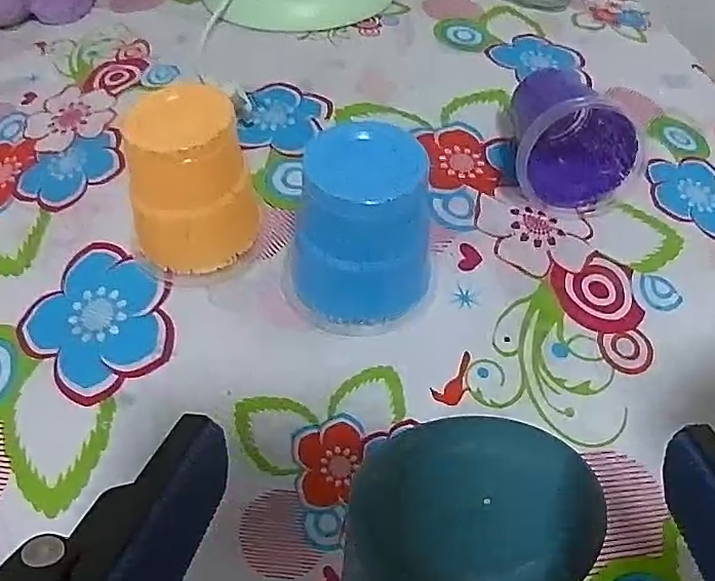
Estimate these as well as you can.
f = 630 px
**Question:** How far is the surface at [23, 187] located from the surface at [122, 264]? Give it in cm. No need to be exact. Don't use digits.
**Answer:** Ten centimetres

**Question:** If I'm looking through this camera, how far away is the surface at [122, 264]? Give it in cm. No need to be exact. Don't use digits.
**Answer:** Thirty-two centimetres

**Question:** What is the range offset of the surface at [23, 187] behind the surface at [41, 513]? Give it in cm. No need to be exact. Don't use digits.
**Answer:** Twelve centimetres

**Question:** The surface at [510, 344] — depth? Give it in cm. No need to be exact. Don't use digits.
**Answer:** Thirty centimetres

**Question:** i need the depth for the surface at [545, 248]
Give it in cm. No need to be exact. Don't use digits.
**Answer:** Thirty-four centimetres

